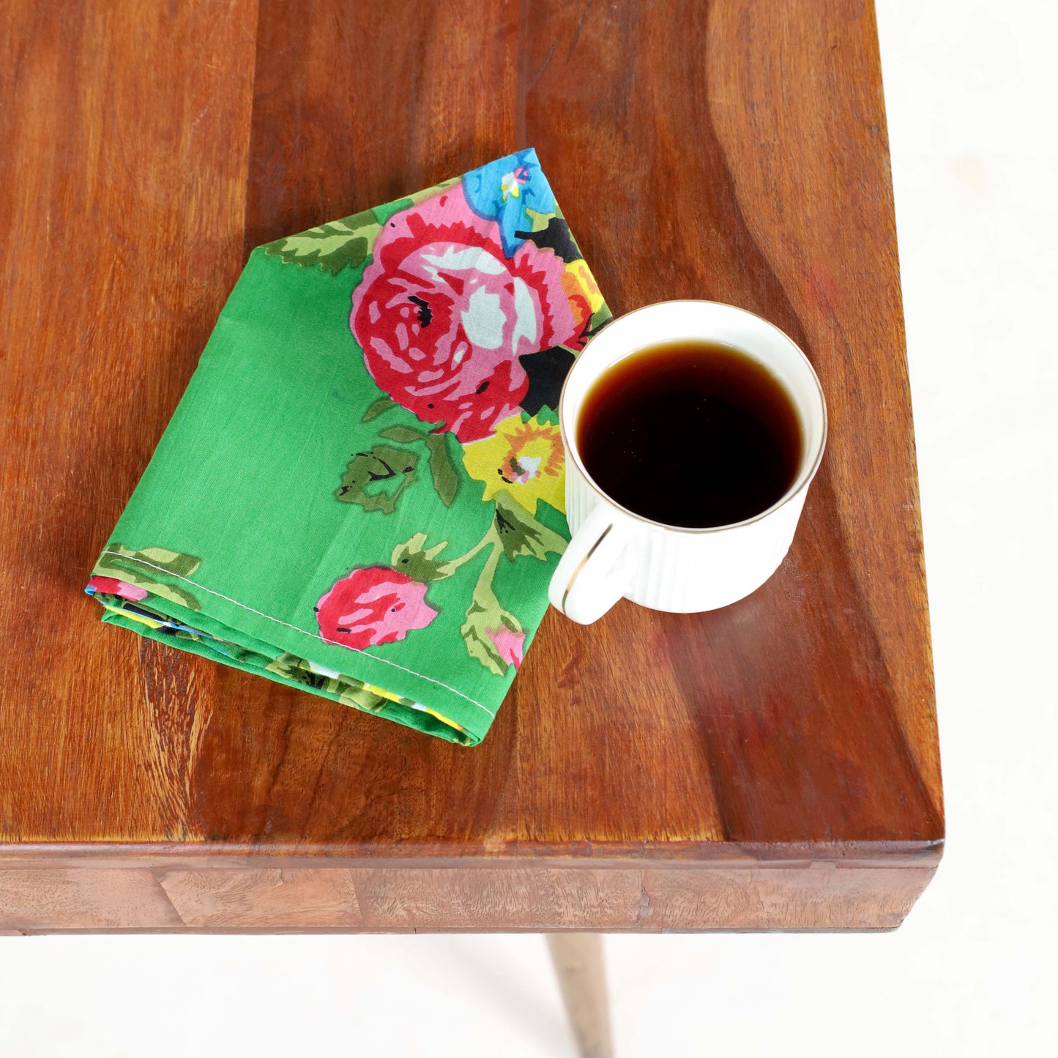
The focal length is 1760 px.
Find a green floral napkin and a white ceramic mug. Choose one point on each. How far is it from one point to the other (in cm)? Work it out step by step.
Green floral napkin: pixel (375, 459), depth: about 58.6 cm
White ceramic mug: pixel (659, 546), depth: about 52.2 cm
Offset across the image: about 9.4 cm
Depth offset = 58.6 - 52.2 = 6.4 cm
Distance = sqrt(offset across the image^2 + depth offset^2) = sqrt(9.4^2 + 6.4^2) = 11.4 cm
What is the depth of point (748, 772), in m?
0.57
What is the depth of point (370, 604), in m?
0.57
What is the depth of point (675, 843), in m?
0.56
